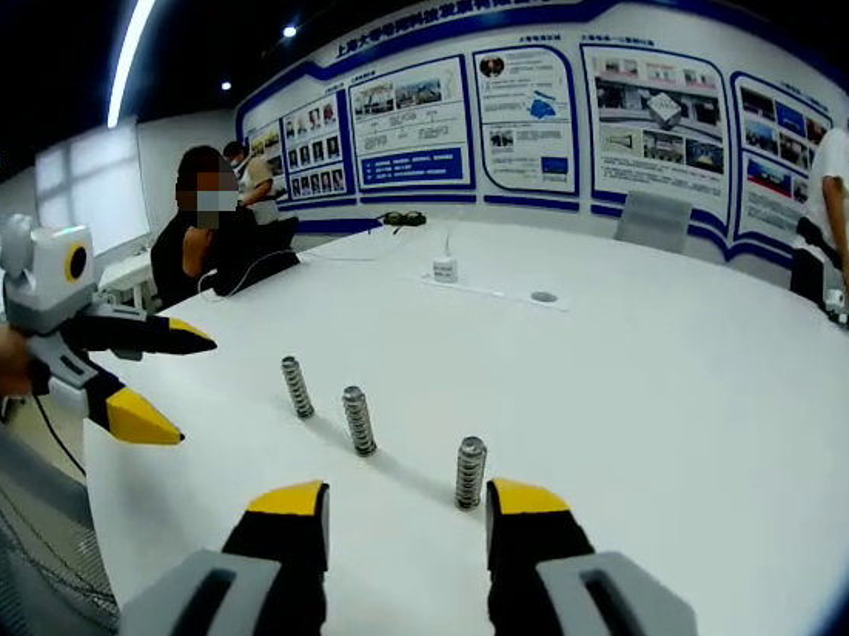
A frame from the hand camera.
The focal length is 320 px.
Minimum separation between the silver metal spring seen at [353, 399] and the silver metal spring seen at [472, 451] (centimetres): 7
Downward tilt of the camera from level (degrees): 25
